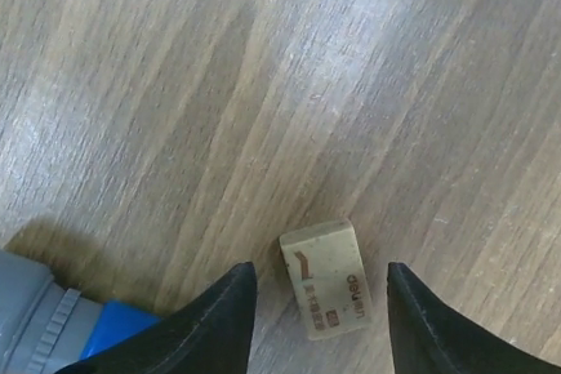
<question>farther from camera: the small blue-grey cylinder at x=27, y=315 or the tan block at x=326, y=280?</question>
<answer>The tan block.</answer>
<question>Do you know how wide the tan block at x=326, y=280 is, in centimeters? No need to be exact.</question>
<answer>Around 2 cm.</answer>
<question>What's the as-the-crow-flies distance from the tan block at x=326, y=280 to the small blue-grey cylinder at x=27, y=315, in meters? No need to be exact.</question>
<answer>Around 0.08 m.</answer>
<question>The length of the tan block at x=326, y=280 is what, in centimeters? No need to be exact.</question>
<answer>Around 3 cm.</answer>
